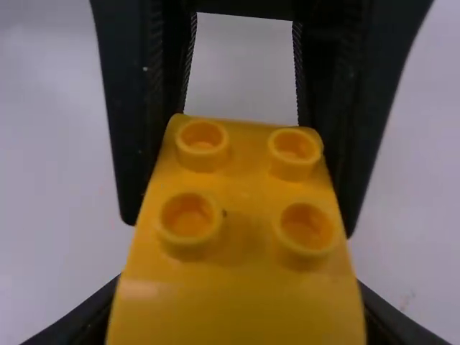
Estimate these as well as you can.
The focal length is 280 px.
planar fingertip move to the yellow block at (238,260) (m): right: 0.001 / up: 0.041
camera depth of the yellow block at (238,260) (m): 0.044
